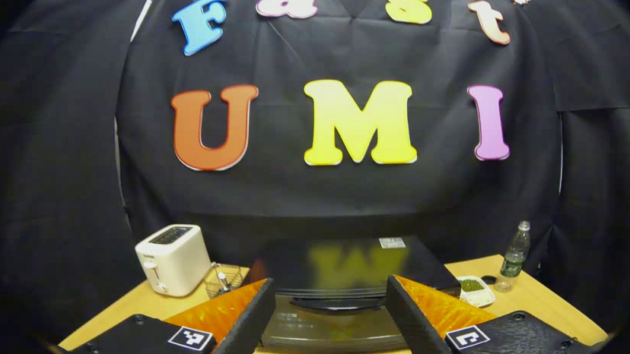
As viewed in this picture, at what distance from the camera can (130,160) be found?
69.9 cm

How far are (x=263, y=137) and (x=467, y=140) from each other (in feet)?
2.074

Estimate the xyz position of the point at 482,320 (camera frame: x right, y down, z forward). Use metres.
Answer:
(0.073, 0.074, 0.070)

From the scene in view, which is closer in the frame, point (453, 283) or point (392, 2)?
point (453, 283)

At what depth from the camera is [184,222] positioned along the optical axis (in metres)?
0.708

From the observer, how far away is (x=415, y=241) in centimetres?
43.5

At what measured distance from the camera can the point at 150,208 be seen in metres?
0.724

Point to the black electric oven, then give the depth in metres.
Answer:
(344, 261), 0.375 metres

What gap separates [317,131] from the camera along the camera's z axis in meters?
0.686

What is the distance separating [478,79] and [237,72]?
31.76 inches

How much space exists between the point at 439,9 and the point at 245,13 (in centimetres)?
71.5

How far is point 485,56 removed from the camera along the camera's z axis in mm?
611

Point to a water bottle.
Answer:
[515, 255]

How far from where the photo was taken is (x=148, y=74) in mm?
674

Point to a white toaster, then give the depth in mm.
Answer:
[173, 259], 459 mm

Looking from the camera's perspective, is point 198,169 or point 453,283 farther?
point 198,169

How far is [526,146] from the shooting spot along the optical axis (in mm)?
632

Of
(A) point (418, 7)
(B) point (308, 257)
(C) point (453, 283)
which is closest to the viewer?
(C) point (453, 283)

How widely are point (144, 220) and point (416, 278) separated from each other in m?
0.896

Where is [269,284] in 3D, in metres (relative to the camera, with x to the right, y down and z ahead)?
(-0.029, 0.075, 0.135)

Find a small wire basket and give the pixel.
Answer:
(222, 278)
